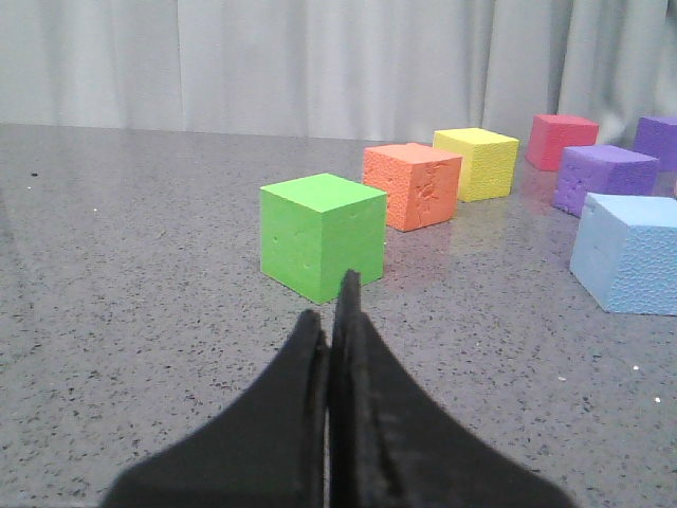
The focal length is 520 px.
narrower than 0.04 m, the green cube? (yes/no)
no
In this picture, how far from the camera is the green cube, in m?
0.301 m
